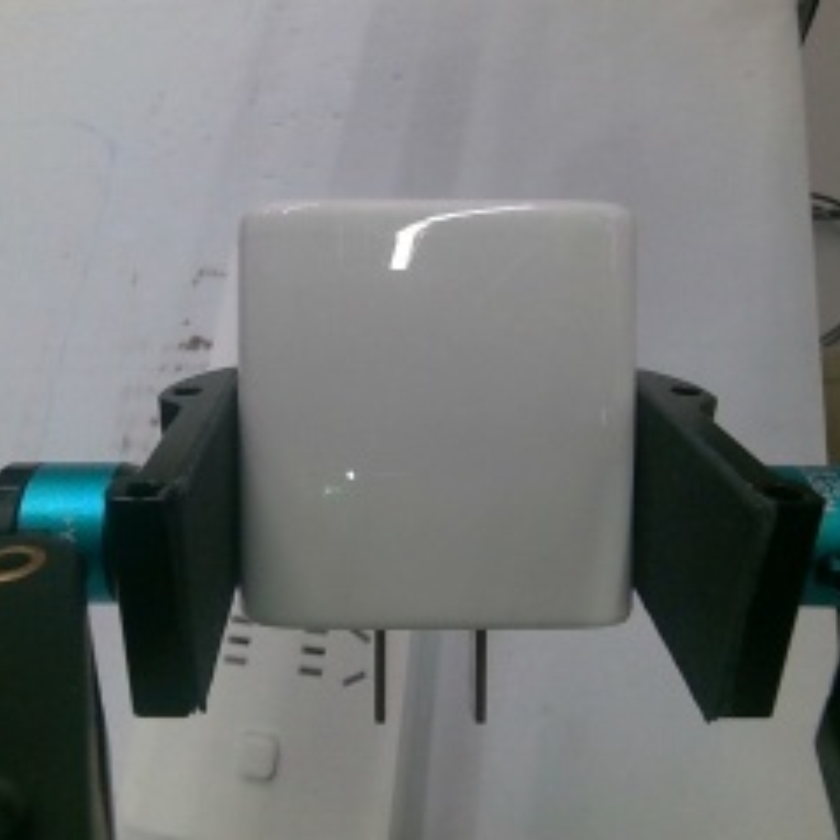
Question: What's the glossy white square plug-in charger at (435,327)'s width in inches? Answer in a sentence.
Answer: Side to side, the width of the glossy white square plug-in charger at (435,327) is about 1.9 inches.

Question: Which is at a greater distance from the camera, the glossy white square plug-in charger at (435,327) or the power strip at (281,768)? Answer in a sentence.
Answer: Of the glossy white square plug-in charger at (435,327) and the power strip at (281,768), the more distant from the viewpoint is the power strip.

Question: What's the as-the-crow-flies distance from the power strip at (281,768) to the glossy white square plug-in charger at (435,327) in inches? Answer in a sentence.
Answer: A straight line from the power strip at (281,768) to the glossy white square plug-in charger at (435,327) would be 7.2 inches long.

